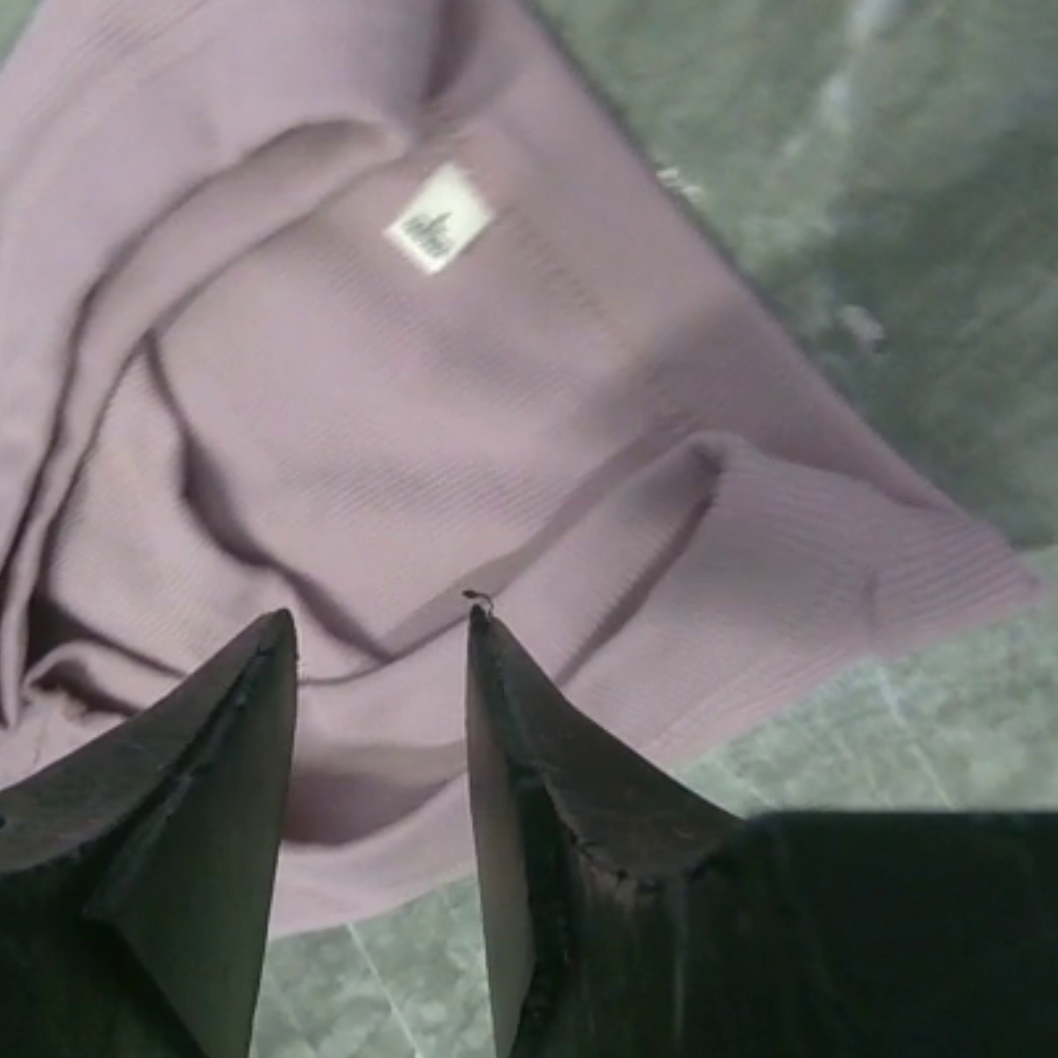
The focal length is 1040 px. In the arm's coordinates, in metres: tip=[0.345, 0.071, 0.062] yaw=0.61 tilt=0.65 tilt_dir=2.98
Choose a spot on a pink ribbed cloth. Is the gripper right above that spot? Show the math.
Pink ribbed cloth: pixel (140, 395)
Where the gripper would land: (527, 507)
Offset right in the picture ≈ -0.091 m
Offset up in the picture ≈ 0.009 m
Picture right, in the arm's axes = (cos(yaw), sin(yaw)) = (cos(0.61), sin(0.61)) = (0.820, 0.573)
Picture up, in the arm's axes = (-sin(yaw), cos(yaw)) = (-0.573, 0.820)
Move = offset right × picture right + offset up × picture up = -0.091 × (0.820, 0.573) + 0.009 × (-0.573, 0.820) = (-0.080, -0.045) m
Goal = tip + move = (0.345, 0.071) + (-0.080, -0.045) = (0.265, 0.026) m
Distance to move = √((-0.080)² + (-0.045)²) = 0.092 m
Lined up (within 0.02 m)? 0.092 ≥ 0.02, so no
